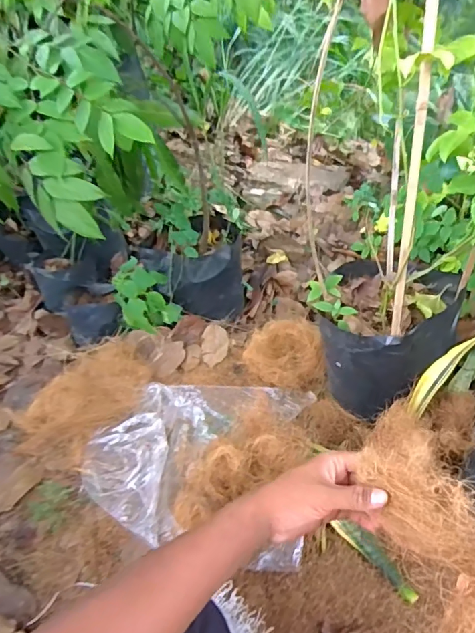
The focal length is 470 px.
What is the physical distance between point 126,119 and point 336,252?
1.975 feet

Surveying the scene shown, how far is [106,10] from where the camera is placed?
1.14 metres

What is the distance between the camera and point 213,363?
951 mm

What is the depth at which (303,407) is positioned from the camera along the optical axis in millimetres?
823

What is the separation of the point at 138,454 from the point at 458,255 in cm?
59.3

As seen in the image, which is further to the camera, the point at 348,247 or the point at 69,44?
the point at 348,247

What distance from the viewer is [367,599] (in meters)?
0.58

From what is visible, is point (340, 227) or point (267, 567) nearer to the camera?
point (267, 567)

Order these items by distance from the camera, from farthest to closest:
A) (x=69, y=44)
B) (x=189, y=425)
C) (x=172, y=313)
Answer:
(x=172, y=313), (x=189, y=425), (x=69, y=44)

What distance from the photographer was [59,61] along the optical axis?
26.23 inches

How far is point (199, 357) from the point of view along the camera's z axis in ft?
3.16

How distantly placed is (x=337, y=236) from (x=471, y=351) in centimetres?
53.6

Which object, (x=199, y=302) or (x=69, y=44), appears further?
(x=199, y=302)

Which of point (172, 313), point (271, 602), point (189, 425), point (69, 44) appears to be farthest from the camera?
point (172, 313)

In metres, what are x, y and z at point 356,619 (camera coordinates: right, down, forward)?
(0.155, 0.398, 0.568)

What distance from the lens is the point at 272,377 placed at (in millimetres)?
862

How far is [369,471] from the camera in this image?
16.74 inches

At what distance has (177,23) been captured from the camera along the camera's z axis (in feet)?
2.78

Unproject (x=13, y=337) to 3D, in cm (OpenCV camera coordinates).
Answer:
(-48.1, 5.3, 107.8)

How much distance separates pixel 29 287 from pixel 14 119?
601 mm

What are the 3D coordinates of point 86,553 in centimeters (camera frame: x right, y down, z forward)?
(-22.4, 35.9, 70.2)

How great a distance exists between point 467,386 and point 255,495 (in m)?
0.41

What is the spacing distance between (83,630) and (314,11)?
7.898 ft
